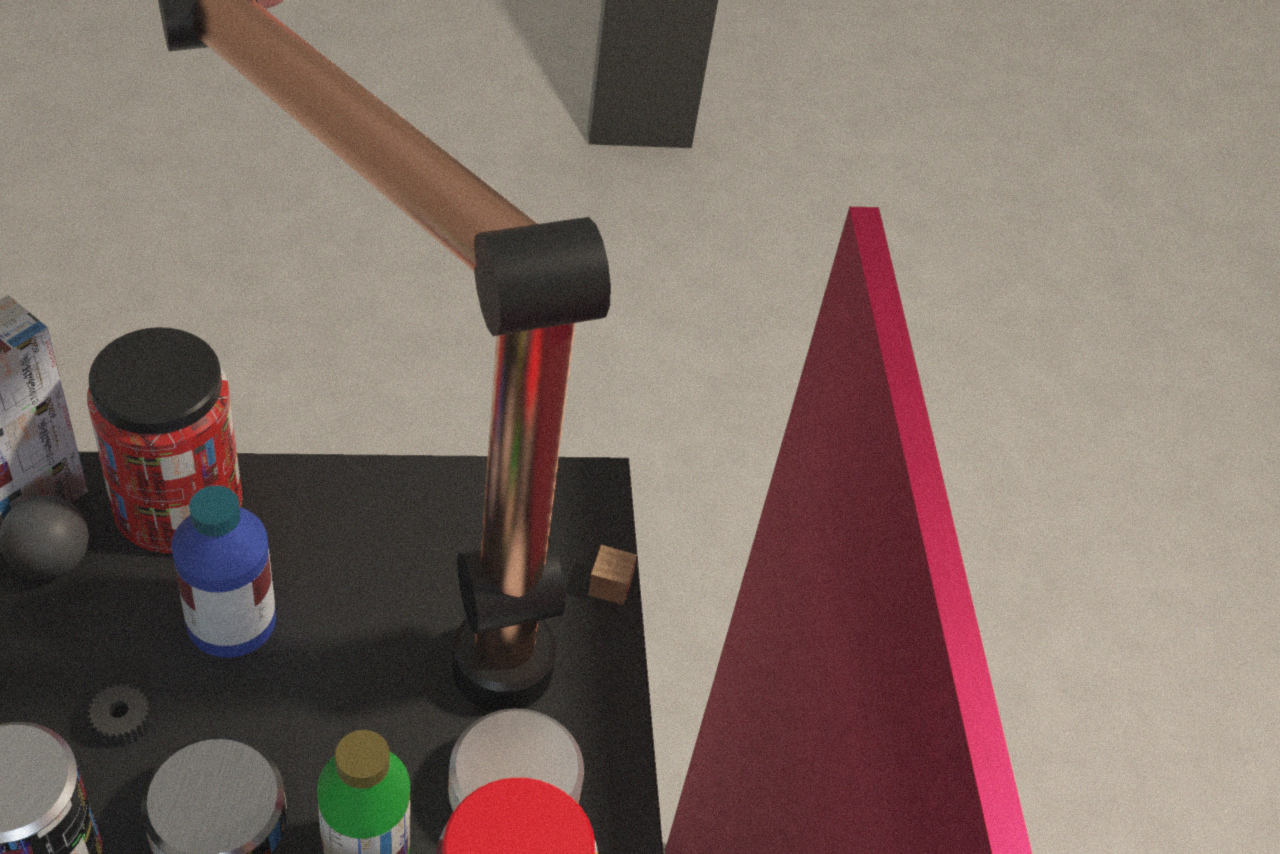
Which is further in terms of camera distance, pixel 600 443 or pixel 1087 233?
pixel 1087 233

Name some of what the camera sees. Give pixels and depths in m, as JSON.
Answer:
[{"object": "gear", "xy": [117, 705], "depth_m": 1.053}, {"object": "bottle", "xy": [224, 574], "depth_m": 1.025}]

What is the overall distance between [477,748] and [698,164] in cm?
164.5

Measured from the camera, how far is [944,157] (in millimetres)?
2627

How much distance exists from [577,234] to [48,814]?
437 millimetres

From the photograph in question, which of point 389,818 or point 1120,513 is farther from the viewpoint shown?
point 1120,513

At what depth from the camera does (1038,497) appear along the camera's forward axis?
7.224 ft

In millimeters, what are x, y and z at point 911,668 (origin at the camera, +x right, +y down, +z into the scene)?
(153, 136, 921)

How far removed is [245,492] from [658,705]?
2.825ft

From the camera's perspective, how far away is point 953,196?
2569 mm

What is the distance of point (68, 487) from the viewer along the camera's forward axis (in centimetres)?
114.5

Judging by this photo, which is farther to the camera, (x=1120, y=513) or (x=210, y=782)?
(x=1120, y=513)

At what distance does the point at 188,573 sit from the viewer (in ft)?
3.366

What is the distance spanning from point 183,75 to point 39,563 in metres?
1.627

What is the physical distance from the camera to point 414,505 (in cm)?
119.1

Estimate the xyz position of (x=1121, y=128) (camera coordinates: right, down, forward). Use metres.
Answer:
(0.802, -0.497, 2.725)

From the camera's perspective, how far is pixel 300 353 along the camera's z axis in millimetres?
2216

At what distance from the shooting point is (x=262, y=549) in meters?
1.041
